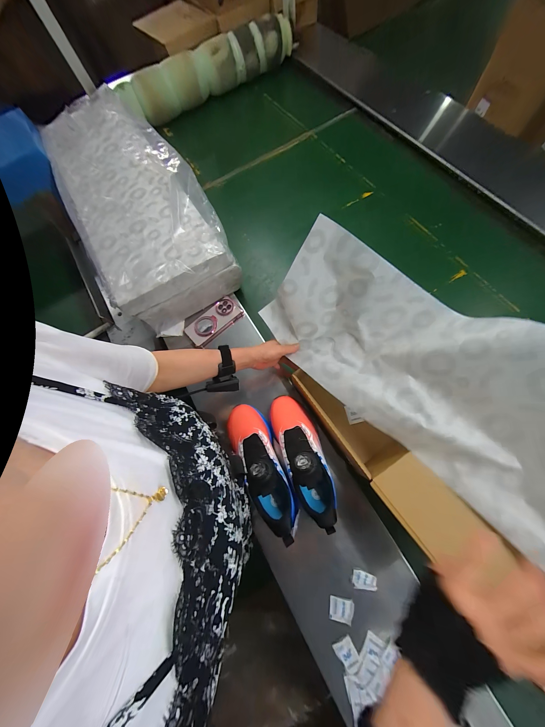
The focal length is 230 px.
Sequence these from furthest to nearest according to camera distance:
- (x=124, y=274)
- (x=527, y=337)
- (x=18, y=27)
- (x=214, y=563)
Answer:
(x=18, y=27), (x=124, y=274), (x=527, y=337), (x=214, y=563)

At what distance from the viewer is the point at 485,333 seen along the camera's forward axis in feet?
1.177

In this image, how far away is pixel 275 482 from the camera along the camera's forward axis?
0.414 m

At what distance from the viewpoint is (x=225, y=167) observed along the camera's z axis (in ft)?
3.692

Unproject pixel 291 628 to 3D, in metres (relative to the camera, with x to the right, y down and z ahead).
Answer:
(0.053, 0.722, 0.641)

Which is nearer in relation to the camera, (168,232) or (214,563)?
(214,563)

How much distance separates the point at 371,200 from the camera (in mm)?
780

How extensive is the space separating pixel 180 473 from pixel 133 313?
0.477 metres

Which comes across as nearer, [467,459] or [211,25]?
[467,459]

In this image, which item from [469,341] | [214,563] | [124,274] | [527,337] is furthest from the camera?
[124,274]

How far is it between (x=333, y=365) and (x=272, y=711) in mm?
765

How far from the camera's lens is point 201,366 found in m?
0.441

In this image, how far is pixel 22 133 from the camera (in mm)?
724

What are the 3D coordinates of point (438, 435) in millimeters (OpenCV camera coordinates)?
(279, 121, 394)

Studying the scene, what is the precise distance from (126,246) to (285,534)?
0.737m

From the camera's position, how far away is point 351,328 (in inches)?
19.05

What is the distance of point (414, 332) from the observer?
458 millimetres

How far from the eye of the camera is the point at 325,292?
1.472ft

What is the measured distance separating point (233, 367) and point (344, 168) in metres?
0.862

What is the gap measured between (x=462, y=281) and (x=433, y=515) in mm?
614

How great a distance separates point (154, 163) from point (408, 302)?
77.8 cm

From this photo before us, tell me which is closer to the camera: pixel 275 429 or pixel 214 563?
pixel 214 563

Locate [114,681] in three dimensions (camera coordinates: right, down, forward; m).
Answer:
(-0.092, 0.185, 0.137)
